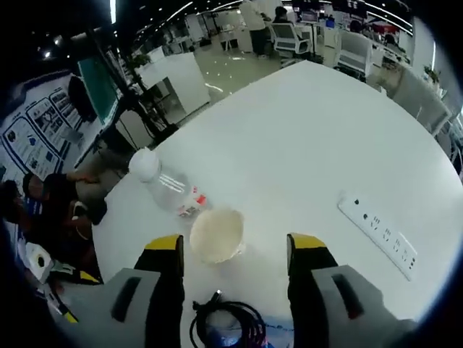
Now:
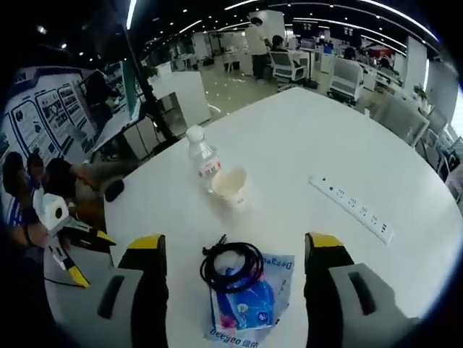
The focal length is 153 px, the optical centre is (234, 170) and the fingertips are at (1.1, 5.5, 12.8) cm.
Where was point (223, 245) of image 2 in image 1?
[217, 303]
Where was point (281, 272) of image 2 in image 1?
[285, 336]
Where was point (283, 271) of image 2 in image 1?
[287, 335]
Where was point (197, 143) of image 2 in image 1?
[154, 180]
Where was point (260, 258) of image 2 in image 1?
[261, 323]
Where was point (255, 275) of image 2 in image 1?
[255, 342]
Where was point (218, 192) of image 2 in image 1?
[199, 255]
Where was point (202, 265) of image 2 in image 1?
[193, 325]
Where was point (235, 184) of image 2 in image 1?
[226, 241]
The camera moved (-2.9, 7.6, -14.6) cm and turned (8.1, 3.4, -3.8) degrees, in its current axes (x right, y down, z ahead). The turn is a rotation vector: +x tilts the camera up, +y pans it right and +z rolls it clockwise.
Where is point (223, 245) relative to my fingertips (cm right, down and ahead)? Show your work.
Match in image 1: (217, 303)
Lens distortion: too large to triangulate
Depth by eye ≈ 27.8 cm
Right of the camera ≈ -2.1 cm
Down from the camera ≈ 14.8 cm
Offset = (right, down, depth) - fingertips = (-2.1, 14.8, 27.8) - (1.1, 5.5, 12.8) = (-3.2, 9.3, 15.0) cm
Between the fingers? no
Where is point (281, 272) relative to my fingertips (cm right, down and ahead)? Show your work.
Match in image 1: (285, 336)
Lens distortion: too large to triangulate
Depth by eye ≈ 22.4 cm
Right of the camera ≈ 8.5 cm
Down from the camera ≈ 18.6 cm
Offset = (right, down, depth) - fingertips = (8.5, 18.6, 22.4) - (1.1, 5.5, 12.8) = (7.4, 13.1, 9.6) cm
Between the fingers? no
